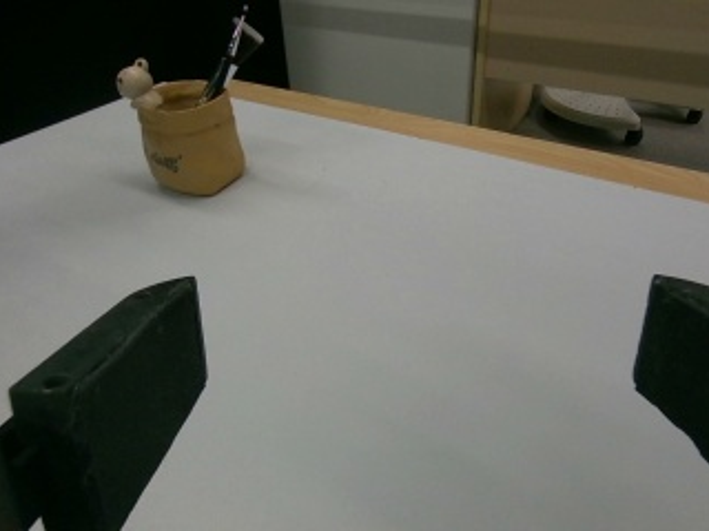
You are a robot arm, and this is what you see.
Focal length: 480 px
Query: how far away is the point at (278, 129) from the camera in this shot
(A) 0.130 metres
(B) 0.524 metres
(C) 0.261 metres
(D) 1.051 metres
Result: (B)
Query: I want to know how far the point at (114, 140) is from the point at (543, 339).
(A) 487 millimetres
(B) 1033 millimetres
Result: (A)
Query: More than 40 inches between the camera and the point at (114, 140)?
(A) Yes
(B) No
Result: (B)
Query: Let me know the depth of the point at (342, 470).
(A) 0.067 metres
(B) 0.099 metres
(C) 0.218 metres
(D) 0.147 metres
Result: (C)
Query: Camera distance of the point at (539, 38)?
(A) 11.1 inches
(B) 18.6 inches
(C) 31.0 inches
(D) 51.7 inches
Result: (D)
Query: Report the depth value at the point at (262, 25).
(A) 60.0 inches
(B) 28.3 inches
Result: (A)
